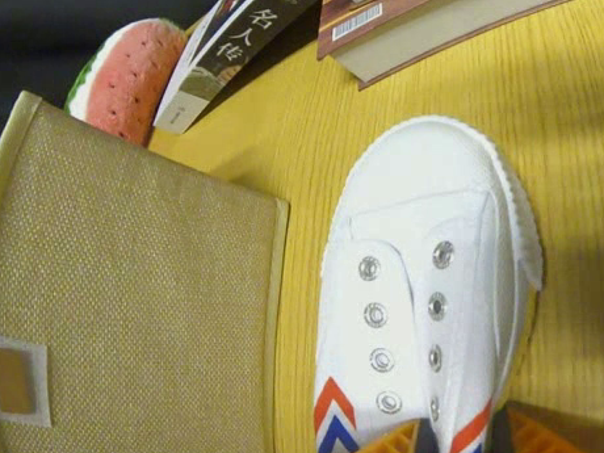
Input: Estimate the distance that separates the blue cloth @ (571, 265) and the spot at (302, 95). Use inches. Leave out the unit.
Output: Not in this picture
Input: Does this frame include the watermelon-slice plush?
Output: Yes
